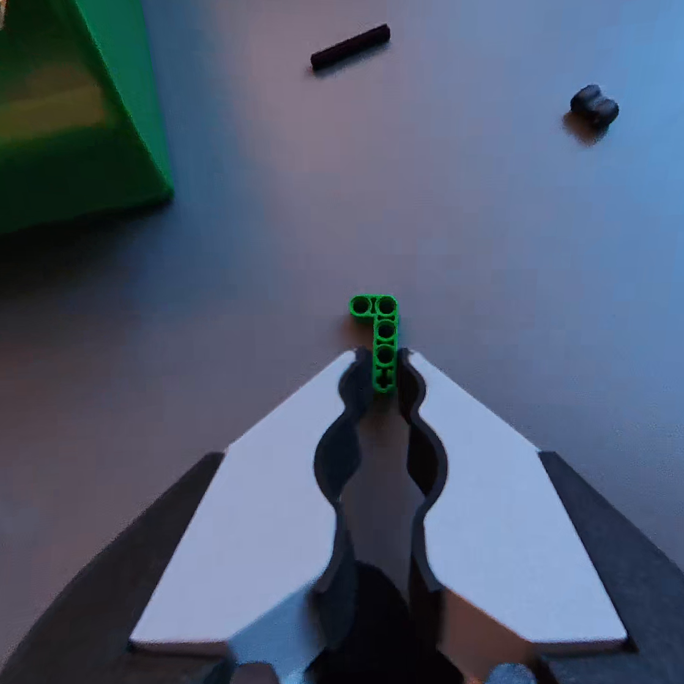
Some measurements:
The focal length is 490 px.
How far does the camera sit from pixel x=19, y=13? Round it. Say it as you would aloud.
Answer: Nine inches
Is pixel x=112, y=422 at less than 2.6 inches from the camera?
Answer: No
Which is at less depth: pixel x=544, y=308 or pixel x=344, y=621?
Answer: Pixel x=344, y=621
